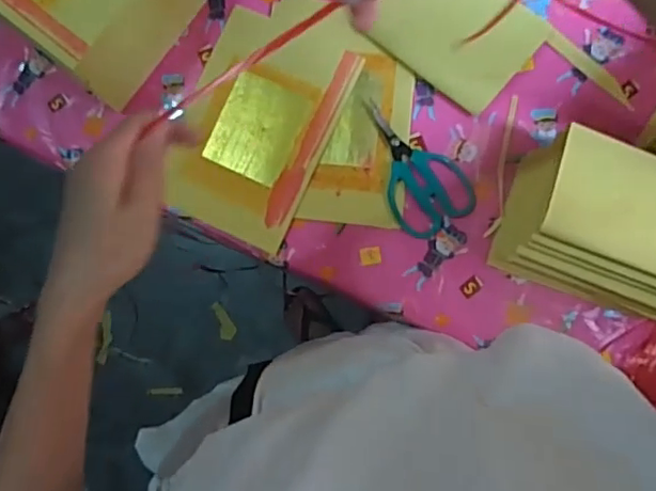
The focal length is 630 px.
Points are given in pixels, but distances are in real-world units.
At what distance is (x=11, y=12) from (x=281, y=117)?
284mm

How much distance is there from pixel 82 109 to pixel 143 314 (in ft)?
2.71

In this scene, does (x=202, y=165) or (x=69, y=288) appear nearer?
(x=69, y=288)

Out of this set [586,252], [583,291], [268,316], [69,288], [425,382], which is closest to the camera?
[69,288]

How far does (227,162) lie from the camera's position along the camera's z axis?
0.68 meters

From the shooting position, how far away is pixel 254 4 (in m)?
0.69

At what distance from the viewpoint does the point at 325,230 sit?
0.68 meters

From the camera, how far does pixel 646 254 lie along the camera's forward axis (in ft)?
1.84

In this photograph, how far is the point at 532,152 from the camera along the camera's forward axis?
66.1 cm

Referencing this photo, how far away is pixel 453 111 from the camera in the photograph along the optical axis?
67.7 cm

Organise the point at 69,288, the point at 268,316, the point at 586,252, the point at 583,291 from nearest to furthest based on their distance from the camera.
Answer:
the point at 69,288 < the point at 586,252 < the point at 583,291 < the point at 268,316

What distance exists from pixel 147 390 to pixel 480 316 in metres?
1.00

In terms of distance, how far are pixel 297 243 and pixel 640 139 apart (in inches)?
14.09

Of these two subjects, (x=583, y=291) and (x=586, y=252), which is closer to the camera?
(x=586, y=252)

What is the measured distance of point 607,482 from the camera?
306 millimetres

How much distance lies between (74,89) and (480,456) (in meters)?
0.59

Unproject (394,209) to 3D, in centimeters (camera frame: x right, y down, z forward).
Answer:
(6.9, -3.9, 67.2)

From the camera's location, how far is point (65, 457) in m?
0.38

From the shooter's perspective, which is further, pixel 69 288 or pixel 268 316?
pixel 268 316

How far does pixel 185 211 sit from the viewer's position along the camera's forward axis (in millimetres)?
675

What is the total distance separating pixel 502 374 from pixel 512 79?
36.5 centimetres

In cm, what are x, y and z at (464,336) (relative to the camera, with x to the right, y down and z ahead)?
(13.7, 9.3, 66.0)

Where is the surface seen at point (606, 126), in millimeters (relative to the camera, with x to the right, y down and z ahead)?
(282, -122, 664)
